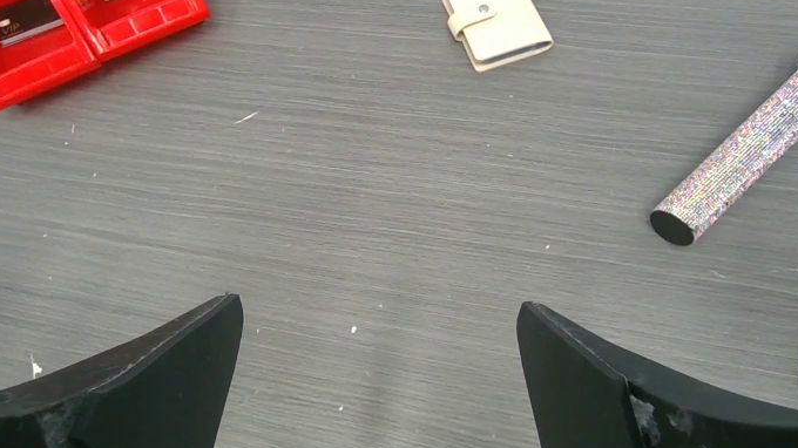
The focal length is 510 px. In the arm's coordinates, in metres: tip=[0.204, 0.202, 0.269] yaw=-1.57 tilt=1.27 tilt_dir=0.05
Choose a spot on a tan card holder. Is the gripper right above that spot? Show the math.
Tan card holder: at (493, 22)
Going straight down, the gripper lands at: (429, 404)
Error right in the picture ≈ 0.071 m
Error up in the picture ≈ 0.349 m
Picture right, in the arm's axes = (cos(yaw), sin(yaw)) = (cos(-1.57), sin(-1.57)) = (0.001, -1.000)
Picture up, in the arm's axes = (-sin(yaw), cos(yaw)) = (1.000, 0.001)
Move = error right × picture right + error up × picture up = 0.071 × (0.001, -1.000) + 0.349 × (1.000, 0.001) = (0.349, -0.071) m
New position = tip + move = (0.204, 0.202) + (0.349, -0.071) = (0.553, 0.131) m
Distance to move = √(0.349² + (-0.071)²) = 0.356 m
Lined up (within 0.02 m)? 0.356 ≥ 0.02, so no
